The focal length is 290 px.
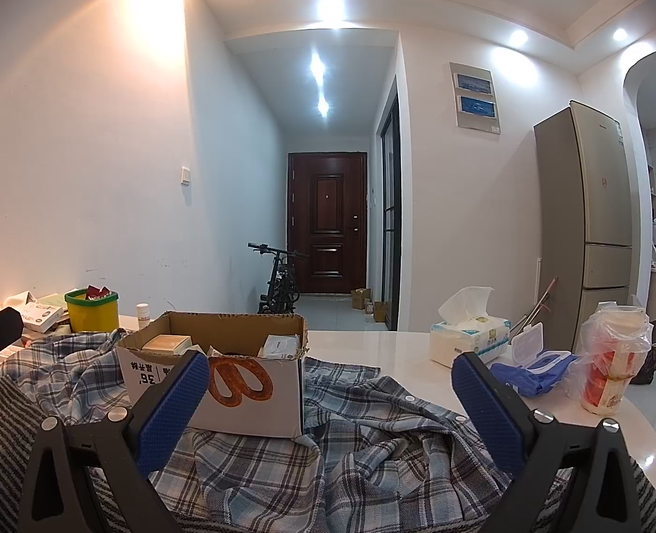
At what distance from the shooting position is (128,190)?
94.0cm

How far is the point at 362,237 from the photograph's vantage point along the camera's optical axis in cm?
428.1

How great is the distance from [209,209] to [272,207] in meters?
1.693

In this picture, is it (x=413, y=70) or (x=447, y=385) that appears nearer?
(x=447, y=385)

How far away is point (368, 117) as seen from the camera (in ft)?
10.760

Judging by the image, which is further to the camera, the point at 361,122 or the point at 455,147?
the point at 361,122

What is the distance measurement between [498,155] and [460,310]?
1577 mm

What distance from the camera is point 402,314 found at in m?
1.829

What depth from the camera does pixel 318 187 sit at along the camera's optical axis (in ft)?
13.882

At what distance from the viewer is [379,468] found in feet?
0.666

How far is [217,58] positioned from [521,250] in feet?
7.970

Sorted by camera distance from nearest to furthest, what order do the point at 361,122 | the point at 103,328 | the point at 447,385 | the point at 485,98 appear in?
the point at 447,385 < the point at 103,328 < the point at 485,98 < the point at 361,122

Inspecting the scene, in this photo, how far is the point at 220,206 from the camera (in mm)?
1919

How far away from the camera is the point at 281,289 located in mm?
2597

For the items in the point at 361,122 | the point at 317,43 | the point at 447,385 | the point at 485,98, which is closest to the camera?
the point at 447,385

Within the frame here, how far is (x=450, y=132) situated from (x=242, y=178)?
1.691 meters

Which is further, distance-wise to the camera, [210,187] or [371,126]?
[371,126]

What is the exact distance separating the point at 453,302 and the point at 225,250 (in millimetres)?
1866

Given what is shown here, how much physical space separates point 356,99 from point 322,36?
1.283 meters

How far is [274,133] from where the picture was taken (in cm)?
328.9

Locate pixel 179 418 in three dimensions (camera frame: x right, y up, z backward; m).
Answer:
(-0.046, -0.048, -0.072)

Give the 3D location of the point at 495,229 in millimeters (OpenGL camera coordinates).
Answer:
(1041, 231, -1566)

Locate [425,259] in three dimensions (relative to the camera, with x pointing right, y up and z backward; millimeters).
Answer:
(569, 43, -1613)
